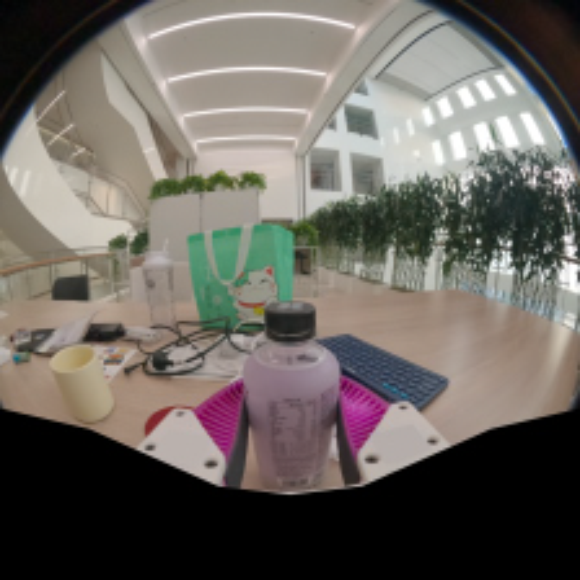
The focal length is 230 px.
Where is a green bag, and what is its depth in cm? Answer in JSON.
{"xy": [236, 273], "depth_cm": 53.5}
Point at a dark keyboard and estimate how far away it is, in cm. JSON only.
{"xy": [394, 379], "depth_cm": 30.0}
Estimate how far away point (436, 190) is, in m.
2.110
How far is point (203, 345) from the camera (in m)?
0.463
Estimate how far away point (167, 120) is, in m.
4.367
